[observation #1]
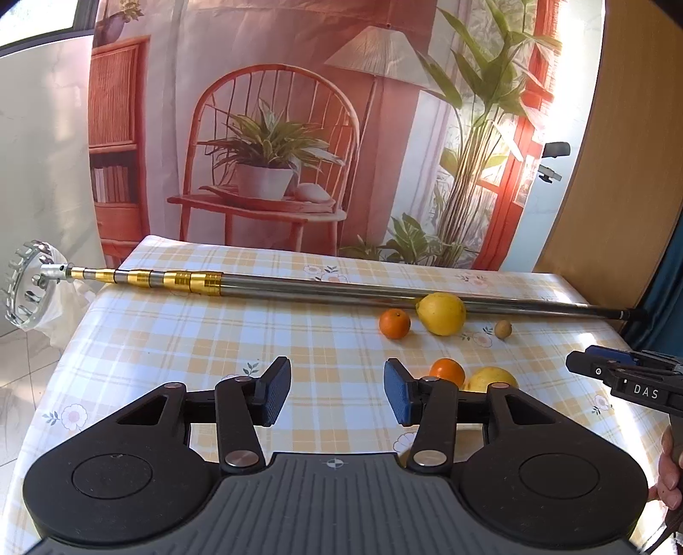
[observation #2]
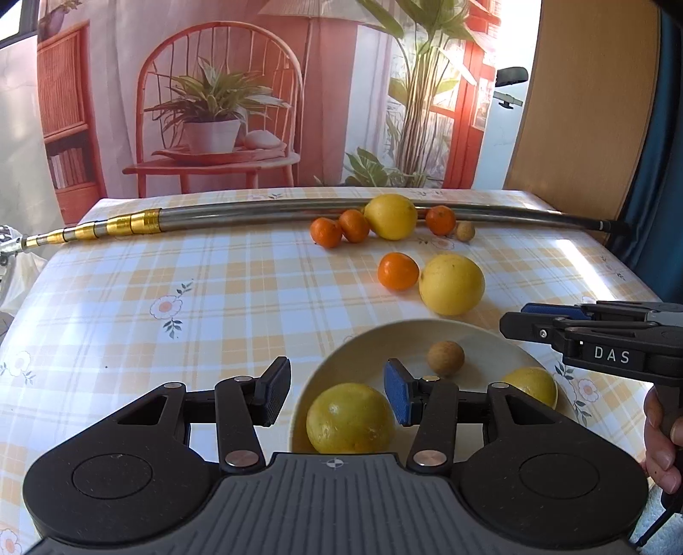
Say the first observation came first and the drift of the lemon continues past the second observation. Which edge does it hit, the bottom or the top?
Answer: The top
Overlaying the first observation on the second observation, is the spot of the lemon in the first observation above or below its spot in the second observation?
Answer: Below
